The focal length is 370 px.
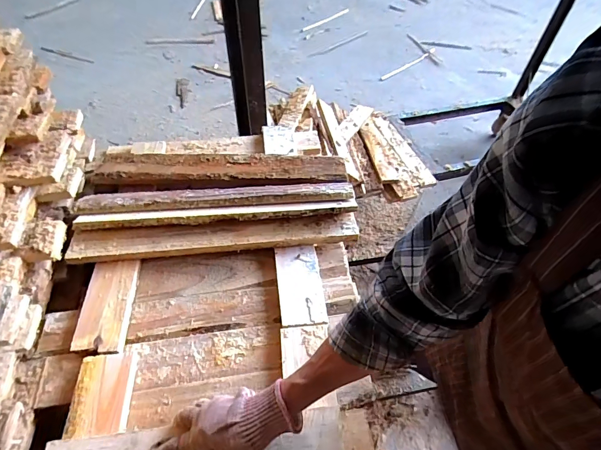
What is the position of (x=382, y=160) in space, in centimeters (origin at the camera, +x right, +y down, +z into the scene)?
(33.3, -26.1, 149.0)

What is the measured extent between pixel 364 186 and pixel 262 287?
84.9 centimetres

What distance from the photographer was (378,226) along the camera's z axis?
1593mm

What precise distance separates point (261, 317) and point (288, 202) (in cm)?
21.1

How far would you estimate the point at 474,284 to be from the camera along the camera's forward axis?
0.920 ft

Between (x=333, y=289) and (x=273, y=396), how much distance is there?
0.250 m

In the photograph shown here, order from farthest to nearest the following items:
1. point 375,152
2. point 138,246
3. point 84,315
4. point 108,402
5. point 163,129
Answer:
1. point 163,129
2. point 375,152
3. point 138,246
4. point 84,315
5. point 108,402

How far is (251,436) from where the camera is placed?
1.303ft

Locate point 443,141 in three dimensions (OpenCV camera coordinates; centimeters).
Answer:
(78.8, -45.7, 201.8)

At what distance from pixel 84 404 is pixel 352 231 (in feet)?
1.583

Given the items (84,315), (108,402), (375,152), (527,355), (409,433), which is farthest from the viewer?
(375,152)

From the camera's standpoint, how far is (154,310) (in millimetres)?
604

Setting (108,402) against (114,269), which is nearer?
(108,402)

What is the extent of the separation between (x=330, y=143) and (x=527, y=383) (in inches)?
42.11

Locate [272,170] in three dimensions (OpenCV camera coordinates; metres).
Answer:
(-0.058, -0.112, 0.754)

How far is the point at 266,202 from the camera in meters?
0.680

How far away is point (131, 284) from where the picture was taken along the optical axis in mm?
617

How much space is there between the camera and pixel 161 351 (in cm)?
56.1

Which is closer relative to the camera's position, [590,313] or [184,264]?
[590,313]

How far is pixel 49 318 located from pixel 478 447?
0.660 m

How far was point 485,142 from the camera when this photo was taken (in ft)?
6.687

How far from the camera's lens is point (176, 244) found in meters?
0.643

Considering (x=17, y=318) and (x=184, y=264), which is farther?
(x=184, y=264)
